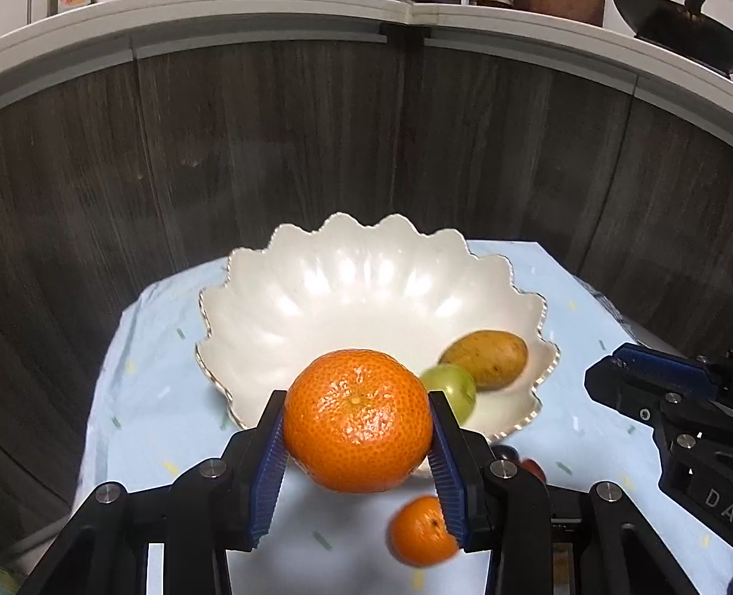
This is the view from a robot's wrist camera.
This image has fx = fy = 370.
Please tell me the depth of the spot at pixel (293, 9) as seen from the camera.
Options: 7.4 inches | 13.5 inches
13.5 inches
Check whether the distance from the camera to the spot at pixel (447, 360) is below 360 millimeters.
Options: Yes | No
Yes
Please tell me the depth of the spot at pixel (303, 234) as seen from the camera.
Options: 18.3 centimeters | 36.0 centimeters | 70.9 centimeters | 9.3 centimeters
36.0 centimeters
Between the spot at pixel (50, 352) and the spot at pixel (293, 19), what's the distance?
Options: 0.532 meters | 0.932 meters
0.532 meters
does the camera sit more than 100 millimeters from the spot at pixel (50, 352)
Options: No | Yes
Yes
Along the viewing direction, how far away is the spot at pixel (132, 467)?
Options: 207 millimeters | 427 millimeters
207 millimeters
